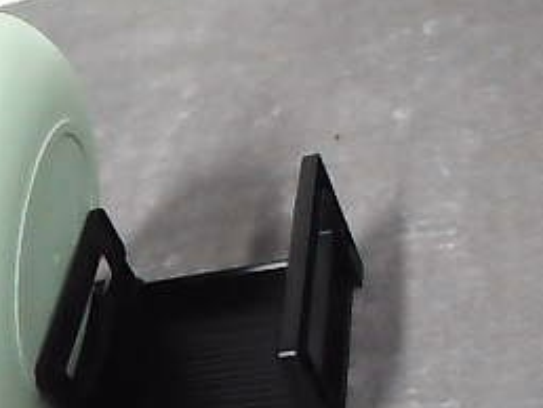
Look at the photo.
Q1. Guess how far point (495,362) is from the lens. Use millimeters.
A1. Roughly 408mm.

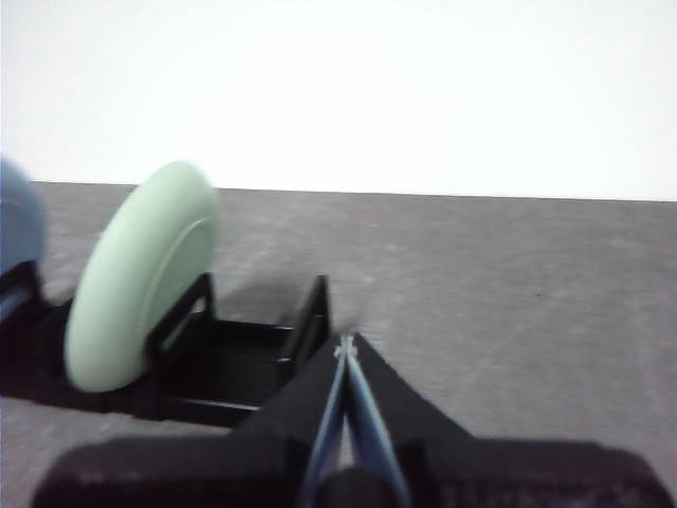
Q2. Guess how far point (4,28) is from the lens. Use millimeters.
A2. Roughly 798mm.

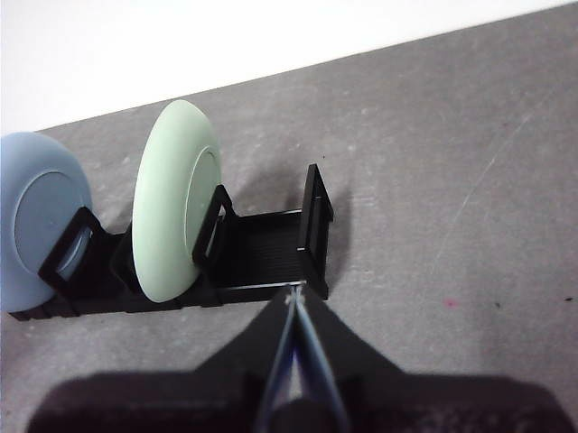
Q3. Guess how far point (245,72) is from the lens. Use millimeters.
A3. Roughly 802mm.

